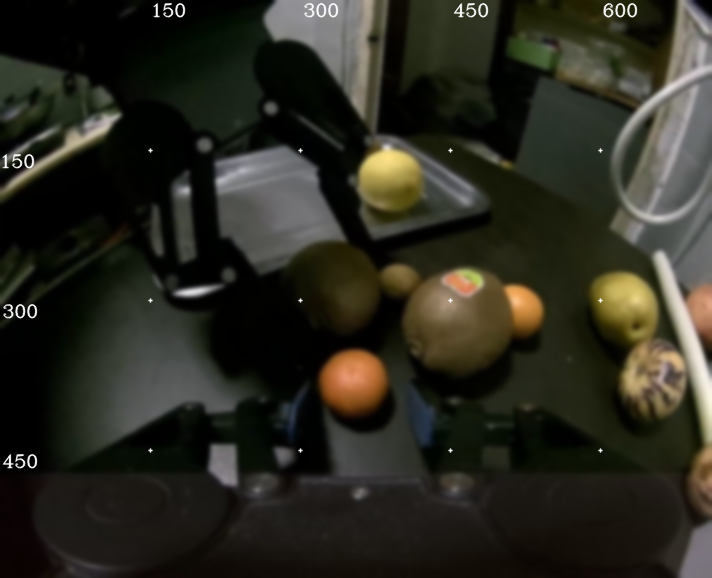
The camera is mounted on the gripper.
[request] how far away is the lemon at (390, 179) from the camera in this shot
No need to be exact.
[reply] Around 25 centimetres
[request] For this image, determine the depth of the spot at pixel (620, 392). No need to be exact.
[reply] Around 16 centimetres
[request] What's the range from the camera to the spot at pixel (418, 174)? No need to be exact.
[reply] Around 26 centimetres
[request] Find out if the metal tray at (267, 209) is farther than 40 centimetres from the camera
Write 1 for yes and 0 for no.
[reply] 0
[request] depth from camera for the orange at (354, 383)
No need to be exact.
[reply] Around 15 centimetres
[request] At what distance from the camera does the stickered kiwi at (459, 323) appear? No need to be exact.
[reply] Around 15 centimetres
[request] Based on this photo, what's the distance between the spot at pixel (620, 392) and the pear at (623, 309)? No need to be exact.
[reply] Around 5 centimetres
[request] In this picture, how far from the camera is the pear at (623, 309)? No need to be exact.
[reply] Around 17 centimetres
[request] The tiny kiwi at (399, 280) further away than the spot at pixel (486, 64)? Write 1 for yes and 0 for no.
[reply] 0
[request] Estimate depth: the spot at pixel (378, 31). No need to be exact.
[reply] Around 64 centimetres
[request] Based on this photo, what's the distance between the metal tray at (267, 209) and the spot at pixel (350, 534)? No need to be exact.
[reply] Around 29 centimetres
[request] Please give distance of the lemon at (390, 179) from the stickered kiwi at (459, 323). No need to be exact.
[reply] Around 15 centimetres
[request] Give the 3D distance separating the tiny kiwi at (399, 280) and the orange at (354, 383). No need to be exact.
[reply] Around 8 centimetres
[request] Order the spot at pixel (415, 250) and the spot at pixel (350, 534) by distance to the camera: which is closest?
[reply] The spot at pixel (350, 534)
